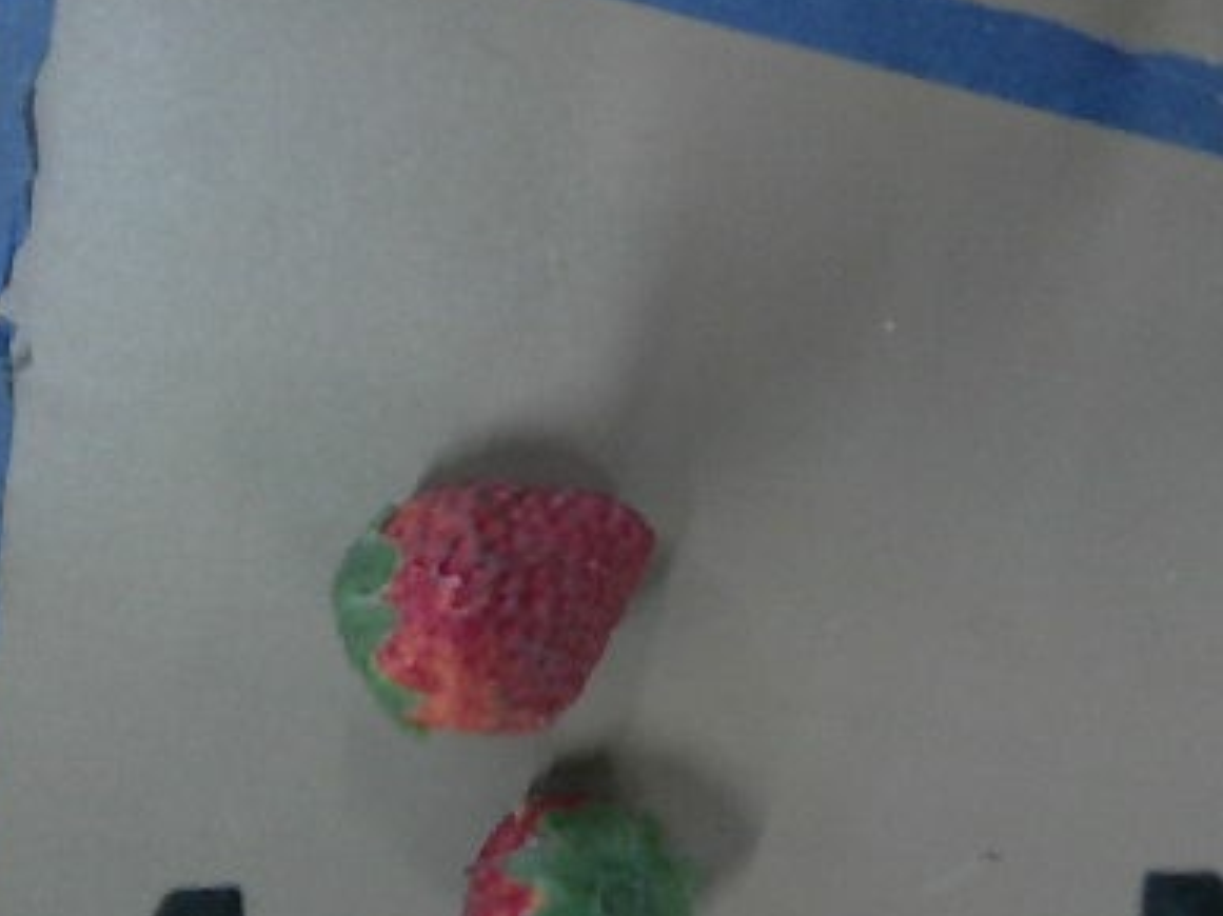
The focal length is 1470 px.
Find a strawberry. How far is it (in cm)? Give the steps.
Location: (481, 601)
Edges: (332, 599), (619, 615)
Apparent span = sqrt((619 - 332)^2 + (615 - 599)^2) = 287 px
Actual span ≈ 3.5 cm
Distance from the camera = focal length * actual span / apparent span = 1470 * 3.5 / 287 = 17.9 cm
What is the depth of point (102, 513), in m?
0.198
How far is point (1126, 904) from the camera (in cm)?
21.0
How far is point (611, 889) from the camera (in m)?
0.190
